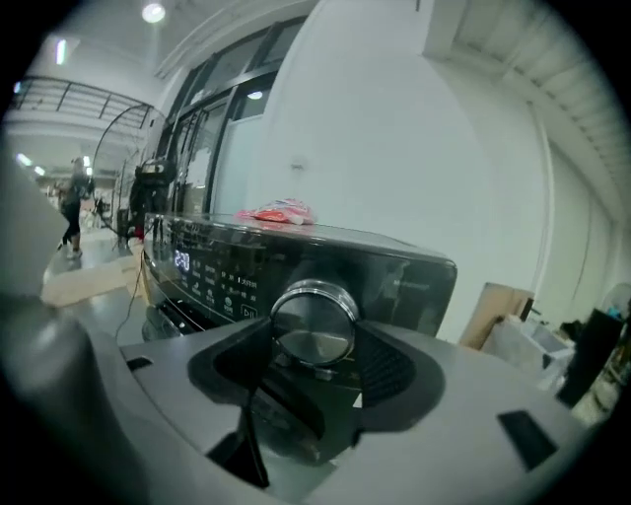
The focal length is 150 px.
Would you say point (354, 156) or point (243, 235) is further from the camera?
point (354, 156)

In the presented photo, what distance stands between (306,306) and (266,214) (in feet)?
0.939

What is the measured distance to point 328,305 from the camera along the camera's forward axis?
85 mm

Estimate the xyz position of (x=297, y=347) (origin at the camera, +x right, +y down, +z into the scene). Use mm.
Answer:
(-13, 66, 90)

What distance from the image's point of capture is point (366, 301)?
0.308 feet

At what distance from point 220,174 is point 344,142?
1525mm

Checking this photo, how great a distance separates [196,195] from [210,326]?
89.53 inches

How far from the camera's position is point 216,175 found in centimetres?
147.3

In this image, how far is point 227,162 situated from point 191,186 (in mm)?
767

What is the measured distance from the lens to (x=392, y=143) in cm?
66.7

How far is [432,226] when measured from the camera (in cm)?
67.4

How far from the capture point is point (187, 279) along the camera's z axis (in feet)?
0.480

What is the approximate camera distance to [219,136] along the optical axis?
1325mm

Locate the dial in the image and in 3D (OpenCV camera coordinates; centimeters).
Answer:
[313, 323], at (-0.2, 4.5, 8.7)

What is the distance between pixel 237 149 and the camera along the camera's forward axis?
136.2 centimetres

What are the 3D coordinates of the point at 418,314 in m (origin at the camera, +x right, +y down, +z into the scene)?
(0.071, 0.044, 0.087)

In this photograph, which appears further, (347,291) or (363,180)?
(363,180)

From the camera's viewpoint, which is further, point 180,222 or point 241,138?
point 241,138
